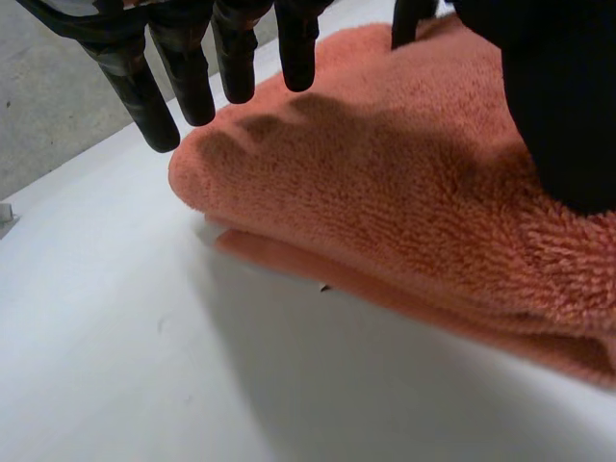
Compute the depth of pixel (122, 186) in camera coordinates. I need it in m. Estimated at 0.352 m.
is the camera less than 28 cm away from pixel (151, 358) yes
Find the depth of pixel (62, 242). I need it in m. About 0.302 m.
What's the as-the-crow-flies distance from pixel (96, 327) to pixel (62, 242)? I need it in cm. roughly 14.3 cm
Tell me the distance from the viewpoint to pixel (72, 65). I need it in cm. 53.6 cm.
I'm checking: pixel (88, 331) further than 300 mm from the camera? no
